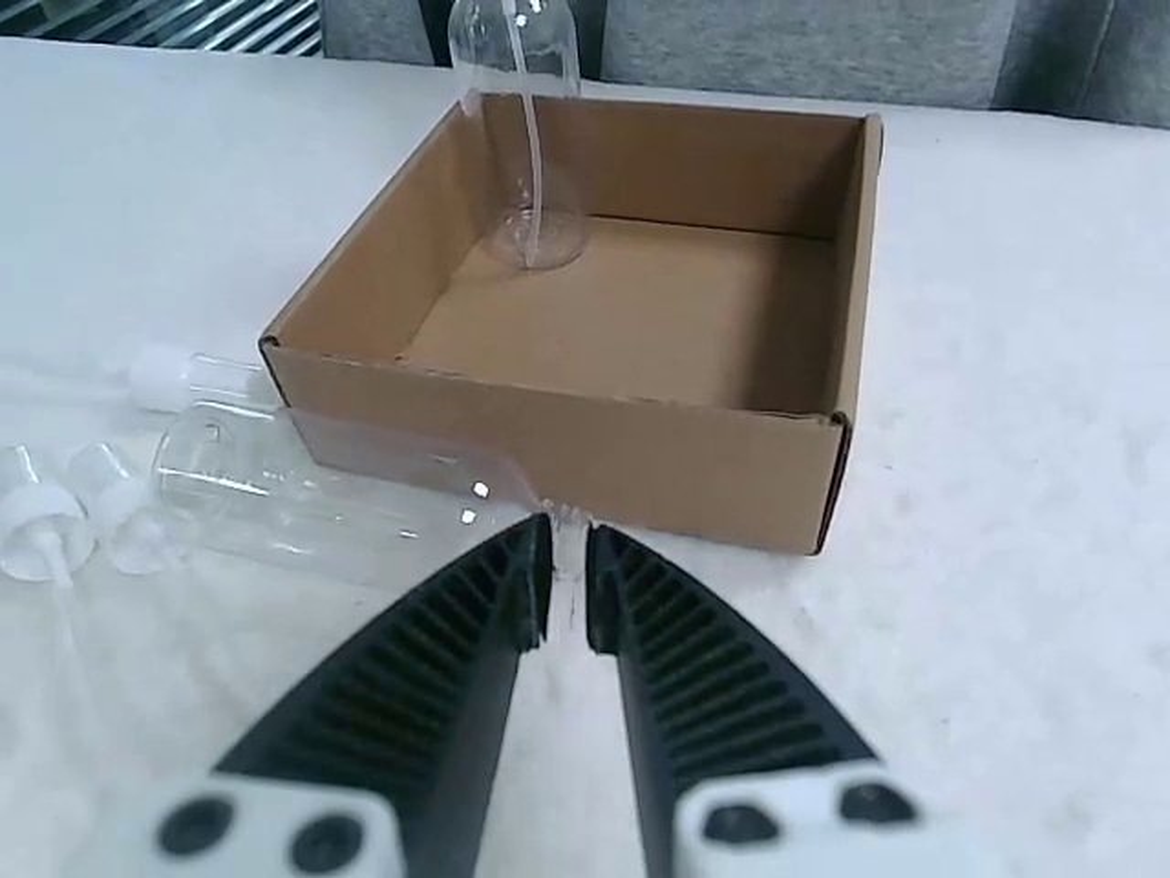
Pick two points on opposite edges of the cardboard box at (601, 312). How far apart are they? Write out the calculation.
True size ≈ 16.9 cm
Endpoints: (304, 285), (861, 337)
Size in pixels = √((861 − 304)² + (337 − 285)²) = 559 px
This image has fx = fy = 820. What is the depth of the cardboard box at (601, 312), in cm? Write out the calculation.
Depth = focal length × true size / size in pixels = 820 × 16.9 / 559 = 24.8 cm
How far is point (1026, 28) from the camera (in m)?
0.456
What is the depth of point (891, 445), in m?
0.284
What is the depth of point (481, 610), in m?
0.115
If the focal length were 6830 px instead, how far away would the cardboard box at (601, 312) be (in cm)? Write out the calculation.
Depth = focal length × true size / size in pixels = 6830 × 16.9 / 559 = 206.5 cm
